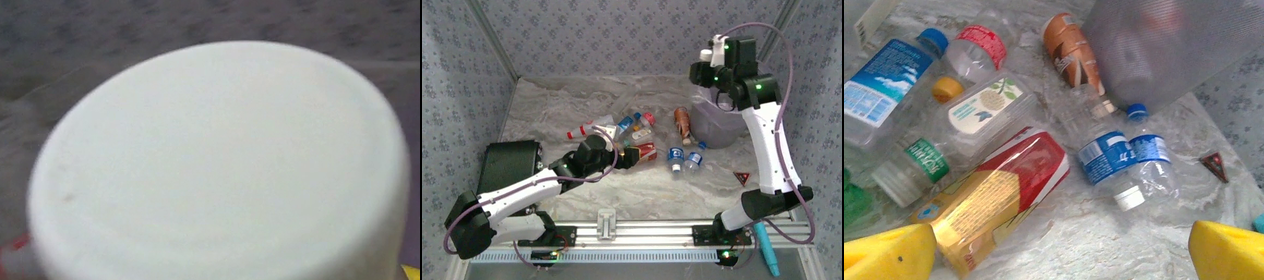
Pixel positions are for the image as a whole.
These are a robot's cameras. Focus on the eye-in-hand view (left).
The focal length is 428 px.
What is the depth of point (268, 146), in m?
0.06
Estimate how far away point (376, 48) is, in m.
0.60
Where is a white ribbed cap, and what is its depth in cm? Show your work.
Position in the image: (223, 183)
Endpoints: (29, 215), (405, 215)
Apparent span = 405 − 29 = 376 px
Physical span ≈ 4.9 cm
Depth = focal length × physical span ÷ apparent span = 428 × 4.9 ÷ 376 = 5.6 cm
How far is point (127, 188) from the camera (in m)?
0.06
